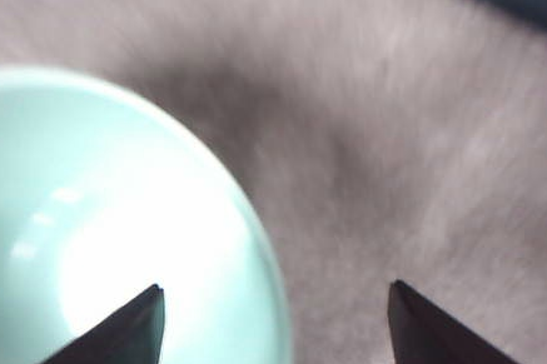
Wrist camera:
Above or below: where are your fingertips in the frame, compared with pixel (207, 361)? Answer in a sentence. In the frame, the fingertips are above pixel (207, 361).
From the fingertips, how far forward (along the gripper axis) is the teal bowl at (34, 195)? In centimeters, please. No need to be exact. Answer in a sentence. Along where the gripper points, the separation between its tips and the teal bowl at (34, 195) is 5 cm.
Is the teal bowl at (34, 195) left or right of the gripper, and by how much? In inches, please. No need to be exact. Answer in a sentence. The sideways correction needed to align the end effector with the teal bowl at (34, 195) is 3 in left.
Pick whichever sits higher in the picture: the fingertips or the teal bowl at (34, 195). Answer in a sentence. The teal bowl at (34, 195) is higher in the picture.
